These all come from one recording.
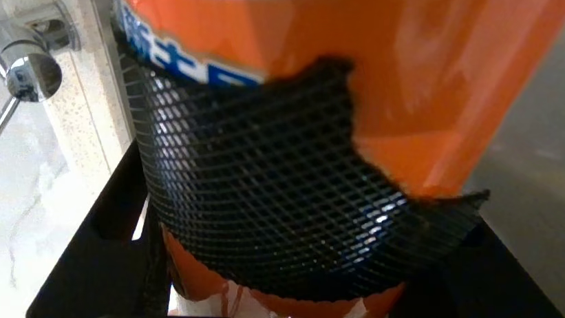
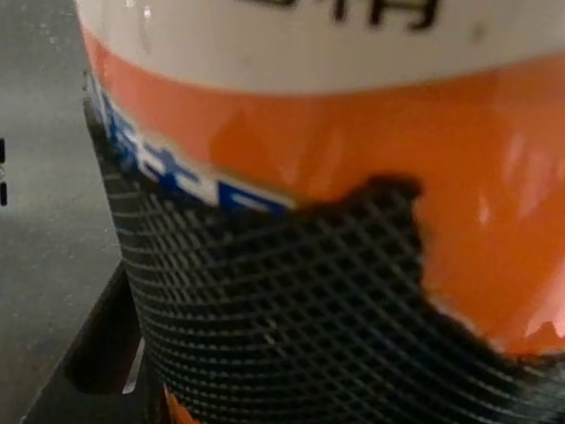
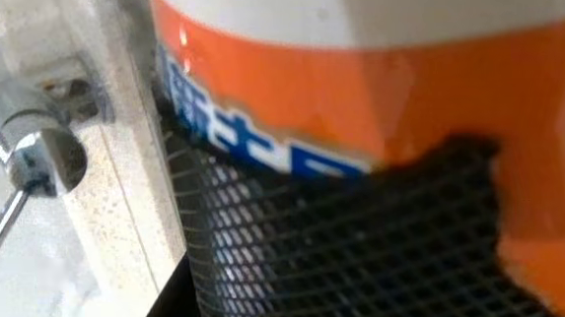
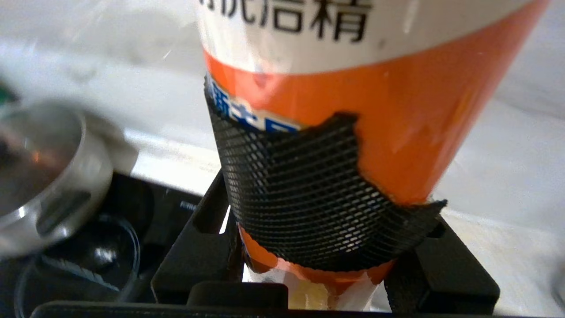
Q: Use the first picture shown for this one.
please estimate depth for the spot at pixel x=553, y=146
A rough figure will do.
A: ~35 cm.
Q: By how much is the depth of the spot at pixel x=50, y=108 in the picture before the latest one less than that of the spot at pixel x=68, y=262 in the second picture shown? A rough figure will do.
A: 9 cm.
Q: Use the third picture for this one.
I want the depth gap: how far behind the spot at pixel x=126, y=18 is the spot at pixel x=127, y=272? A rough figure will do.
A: ~19 cm.
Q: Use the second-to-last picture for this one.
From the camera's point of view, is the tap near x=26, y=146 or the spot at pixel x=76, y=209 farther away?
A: The spot at pixel x=76, y=209.
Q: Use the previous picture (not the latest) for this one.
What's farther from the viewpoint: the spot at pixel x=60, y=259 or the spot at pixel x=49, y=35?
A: The spot at pixel x=60, y=259.
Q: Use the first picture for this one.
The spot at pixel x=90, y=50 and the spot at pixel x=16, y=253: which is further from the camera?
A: The spot at pixel x=16, y=253.
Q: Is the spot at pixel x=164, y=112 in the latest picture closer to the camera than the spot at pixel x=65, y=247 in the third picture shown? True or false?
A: True.
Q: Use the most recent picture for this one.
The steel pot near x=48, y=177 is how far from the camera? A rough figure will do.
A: ~46 cm.
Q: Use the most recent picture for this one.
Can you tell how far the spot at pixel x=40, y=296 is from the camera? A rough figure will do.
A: ~44 cm.
